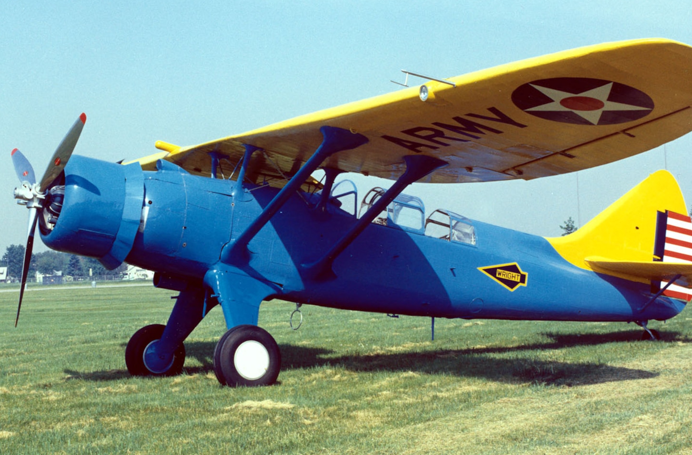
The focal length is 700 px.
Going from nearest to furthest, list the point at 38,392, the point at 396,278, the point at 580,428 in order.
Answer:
1. the point at 580,428
2. the point at 38,392
3. the point at 396,278

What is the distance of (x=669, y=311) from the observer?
38.8 feet

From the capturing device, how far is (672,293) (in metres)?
11.9

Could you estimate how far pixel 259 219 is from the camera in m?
8.08

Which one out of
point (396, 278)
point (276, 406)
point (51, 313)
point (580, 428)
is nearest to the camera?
point (580, 428)

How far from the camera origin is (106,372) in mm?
9335

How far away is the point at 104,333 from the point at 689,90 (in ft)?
42.9

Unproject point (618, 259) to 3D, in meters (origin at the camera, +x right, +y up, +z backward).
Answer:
(4.60, -0.55, -11.84)

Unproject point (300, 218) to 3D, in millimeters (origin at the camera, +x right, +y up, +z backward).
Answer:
(-593, 121, -8962)

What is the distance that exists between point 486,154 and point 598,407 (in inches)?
133

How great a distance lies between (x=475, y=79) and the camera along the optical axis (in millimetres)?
6333

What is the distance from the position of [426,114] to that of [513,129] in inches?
40.7

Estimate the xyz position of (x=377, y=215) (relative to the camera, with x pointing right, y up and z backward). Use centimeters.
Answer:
(38, 14, -845)

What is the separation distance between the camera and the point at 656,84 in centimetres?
614

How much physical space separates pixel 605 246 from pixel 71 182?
8.52 metres

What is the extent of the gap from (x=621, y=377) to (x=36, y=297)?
40745 millimetres

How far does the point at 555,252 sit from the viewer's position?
11227 millimetres

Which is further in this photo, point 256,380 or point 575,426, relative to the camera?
point 256,380

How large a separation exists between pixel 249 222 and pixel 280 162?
1.17 m

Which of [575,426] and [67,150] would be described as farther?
[67,150]

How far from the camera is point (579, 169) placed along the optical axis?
353 inches

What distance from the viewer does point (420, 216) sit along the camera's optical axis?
9.92 m

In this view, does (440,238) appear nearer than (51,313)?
Yes
